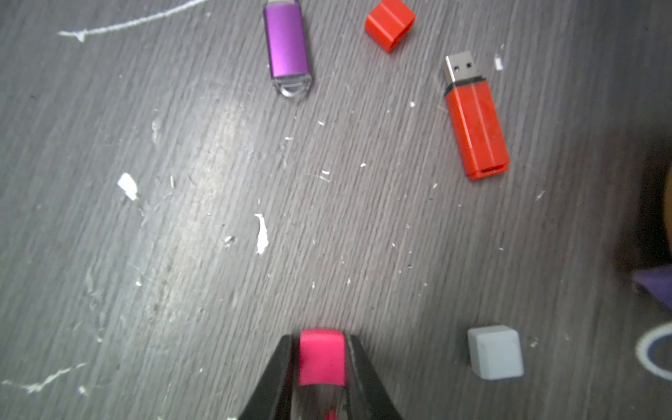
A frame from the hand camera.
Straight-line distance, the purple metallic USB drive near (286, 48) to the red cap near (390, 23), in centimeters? ~4.7 cm
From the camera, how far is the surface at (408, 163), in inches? 4.2 in or so.
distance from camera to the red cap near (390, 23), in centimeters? Maybe 10.4 cm.
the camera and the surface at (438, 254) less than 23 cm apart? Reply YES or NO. YES
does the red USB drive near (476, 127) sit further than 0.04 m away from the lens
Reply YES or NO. YES
